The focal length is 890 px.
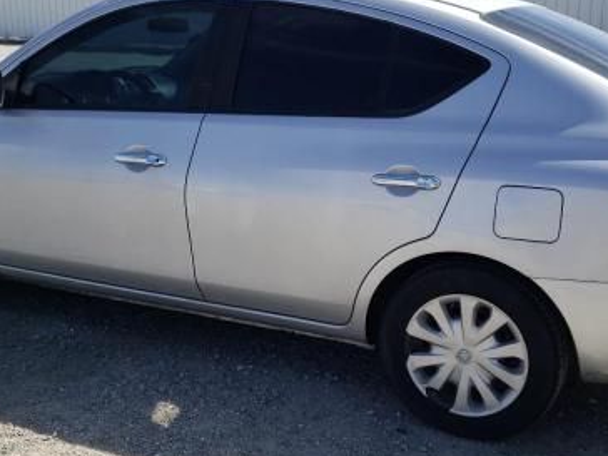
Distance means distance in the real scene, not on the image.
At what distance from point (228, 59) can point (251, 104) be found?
24 cm

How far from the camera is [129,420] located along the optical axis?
358cm

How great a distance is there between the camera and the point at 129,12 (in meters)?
4.03

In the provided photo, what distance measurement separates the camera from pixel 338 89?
3492 millimetres

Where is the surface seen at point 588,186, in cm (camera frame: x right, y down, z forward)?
(95, -14, 294)

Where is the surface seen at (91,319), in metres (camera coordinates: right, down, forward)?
(-1.10, 0.47, 4.62)

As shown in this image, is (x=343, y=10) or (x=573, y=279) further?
(x=343, y=10)

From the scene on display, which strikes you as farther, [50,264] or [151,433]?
[50,264]

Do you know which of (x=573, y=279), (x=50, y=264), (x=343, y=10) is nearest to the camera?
(x=573, y=279)

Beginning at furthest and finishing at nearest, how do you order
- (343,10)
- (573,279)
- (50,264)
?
(50,264)
(343,10)
(573,279)

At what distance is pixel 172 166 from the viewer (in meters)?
3.72

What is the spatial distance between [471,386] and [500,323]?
0.29 meters

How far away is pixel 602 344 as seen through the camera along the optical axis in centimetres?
305

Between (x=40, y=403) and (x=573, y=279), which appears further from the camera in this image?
(x=40, y=403)

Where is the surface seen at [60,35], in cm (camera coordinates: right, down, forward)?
(-112, -89, 415)

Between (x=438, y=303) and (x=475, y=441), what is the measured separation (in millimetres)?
563

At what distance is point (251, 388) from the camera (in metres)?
3.84

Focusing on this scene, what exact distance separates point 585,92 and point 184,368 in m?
2.11

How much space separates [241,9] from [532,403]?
1.99m

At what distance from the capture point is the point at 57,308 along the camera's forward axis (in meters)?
4.78

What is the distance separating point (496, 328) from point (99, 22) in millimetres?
2269

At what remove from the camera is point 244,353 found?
418 centimetres

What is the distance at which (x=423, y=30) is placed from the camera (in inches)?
133
